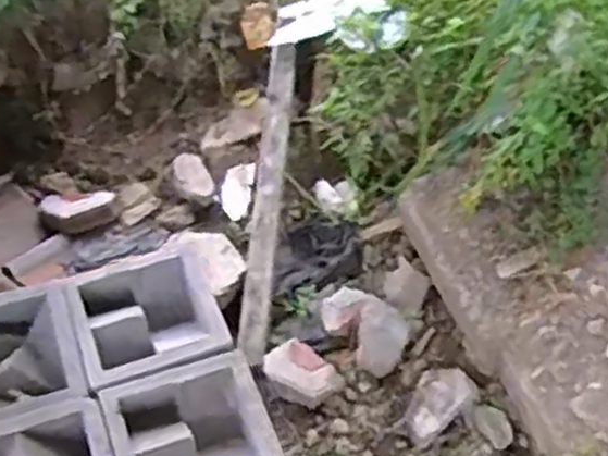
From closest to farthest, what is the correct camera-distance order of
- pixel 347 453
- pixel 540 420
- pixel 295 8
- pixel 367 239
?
pixel 540 420
pixel 347 453
pixel 367 239
pixel 295 8

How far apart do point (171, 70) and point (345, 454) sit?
1115 mm

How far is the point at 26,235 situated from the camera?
2037mm

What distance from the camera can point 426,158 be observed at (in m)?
1.782

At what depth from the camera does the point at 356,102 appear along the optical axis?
193.1 cm

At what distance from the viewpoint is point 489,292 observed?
163.6 centimetres

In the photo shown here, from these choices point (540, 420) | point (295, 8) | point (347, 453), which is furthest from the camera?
point (295, 8)

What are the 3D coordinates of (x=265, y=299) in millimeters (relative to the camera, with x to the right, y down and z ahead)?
(-83, 158, 1857)

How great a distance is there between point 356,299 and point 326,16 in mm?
763

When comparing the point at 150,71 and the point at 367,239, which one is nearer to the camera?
the point at 367,239

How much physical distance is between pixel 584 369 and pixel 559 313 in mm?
110

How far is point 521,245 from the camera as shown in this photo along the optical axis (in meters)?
1.639

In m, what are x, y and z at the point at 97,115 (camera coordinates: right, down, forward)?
(-0.547, -0.297, 2.265)

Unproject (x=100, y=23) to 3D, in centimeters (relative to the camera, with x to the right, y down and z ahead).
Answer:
(-50.8, -51.2, 213.6)

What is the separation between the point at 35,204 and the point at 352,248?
80.2 cm

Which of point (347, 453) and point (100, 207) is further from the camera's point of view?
point (100, 207)

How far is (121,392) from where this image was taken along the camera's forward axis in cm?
112.3

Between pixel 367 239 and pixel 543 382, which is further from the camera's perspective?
pixel 367 239

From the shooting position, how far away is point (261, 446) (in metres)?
1.079

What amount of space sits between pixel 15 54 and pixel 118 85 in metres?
0.259

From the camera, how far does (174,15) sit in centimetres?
217.9

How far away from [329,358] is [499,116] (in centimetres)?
63.6

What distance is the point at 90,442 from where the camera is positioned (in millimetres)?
1088
